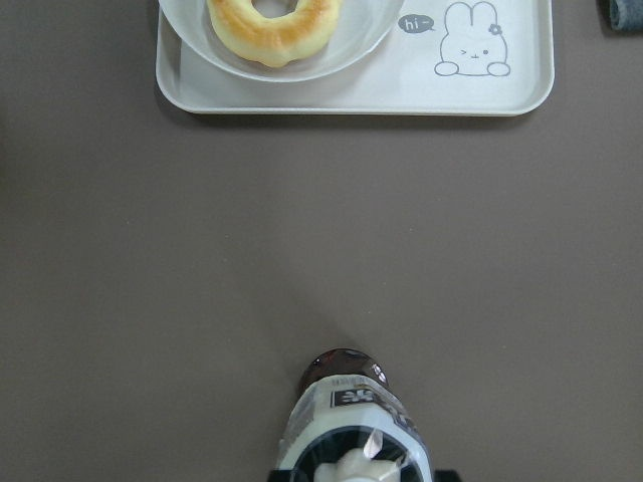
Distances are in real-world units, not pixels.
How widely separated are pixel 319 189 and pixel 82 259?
19.2 centimetres

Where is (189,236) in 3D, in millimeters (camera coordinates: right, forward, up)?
(-103, 360, 2)

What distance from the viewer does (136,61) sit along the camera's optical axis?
37.5cm

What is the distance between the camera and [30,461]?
345 mm

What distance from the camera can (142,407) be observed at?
13.69 inches

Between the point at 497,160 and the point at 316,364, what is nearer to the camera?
the point at 316,364

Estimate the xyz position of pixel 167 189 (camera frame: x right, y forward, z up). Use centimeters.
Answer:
(-12.2, 36.4, 3.9)

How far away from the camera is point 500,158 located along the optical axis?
363mm

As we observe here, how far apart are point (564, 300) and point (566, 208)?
0.071 m

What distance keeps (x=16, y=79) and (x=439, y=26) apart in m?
0.345

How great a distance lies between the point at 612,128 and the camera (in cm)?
36.4

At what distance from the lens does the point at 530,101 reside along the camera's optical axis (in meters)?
0.362

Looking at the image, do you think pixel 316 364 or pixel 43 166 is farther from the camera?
pixel 43 166

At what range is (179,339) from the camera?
353mm

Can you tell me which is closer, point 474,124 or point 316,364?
point 316,364

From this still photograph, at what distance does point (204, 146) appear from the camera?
36.8cm

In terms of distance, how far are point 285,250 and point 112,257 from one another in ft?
0.442

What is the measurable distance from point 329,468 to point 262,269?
0.673 ft

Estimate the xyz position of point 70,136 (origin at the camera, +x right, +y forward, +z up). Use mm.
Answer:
(-201, 370, 83)

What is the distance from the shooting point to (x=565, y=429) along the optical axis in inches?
13.47

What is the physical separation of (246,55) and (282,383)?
0.248 meters
